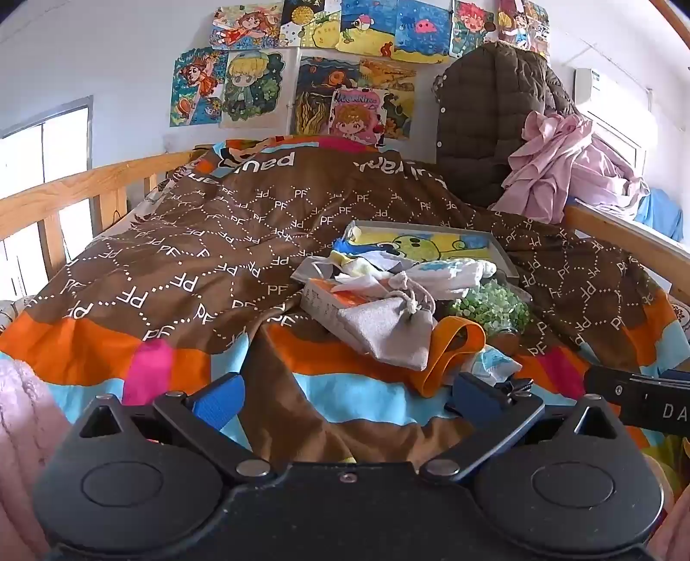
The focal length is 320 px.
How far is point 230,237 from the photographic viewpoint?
0.582m

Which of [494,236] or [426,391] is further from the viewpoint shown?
[494,236]

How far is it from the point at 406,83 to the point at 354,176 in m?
0.721

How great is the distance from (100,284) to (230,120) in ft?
3.914

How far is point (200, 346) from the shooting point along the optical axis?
0.317 m

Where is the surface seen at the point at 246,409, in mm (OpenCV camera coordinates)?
(-89, 96, 257)

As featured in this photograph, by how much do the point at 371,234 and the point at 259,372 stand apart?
55.3 cm

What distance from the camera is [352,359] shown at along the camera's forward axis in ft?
1.137

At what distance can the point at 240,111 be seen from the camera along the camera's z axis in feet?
3.844

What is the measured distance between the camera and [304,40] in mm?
1053

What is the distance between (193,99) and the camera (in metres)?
1.105

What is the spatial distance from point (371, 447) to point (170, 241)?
0.405m

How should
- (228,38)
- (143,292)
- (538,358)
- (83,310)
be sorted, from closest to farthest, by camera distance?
(83,310)
(143,292)
(538,358)
(228,38)

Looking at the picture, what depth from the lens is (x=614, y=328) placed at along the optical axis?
365 mm

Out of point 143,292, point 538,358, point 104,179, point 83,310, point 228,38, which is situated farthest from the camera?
point 228,38

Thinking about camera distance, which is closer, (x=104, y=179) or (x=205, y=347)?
(x=205, y=347)

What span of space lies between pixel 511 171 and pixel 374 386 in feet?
2.897

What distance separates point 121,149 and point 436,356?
1626mm

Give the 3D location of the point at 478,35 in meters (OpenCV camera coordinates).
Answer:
(0.630, -1.285, 1.089)

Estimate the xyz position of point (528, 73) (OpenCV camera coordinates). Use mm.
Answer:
(614, -768, 773)

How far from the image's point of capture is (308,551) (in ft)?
0.130

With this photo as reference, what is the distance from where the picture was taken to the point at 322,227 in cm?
77.4
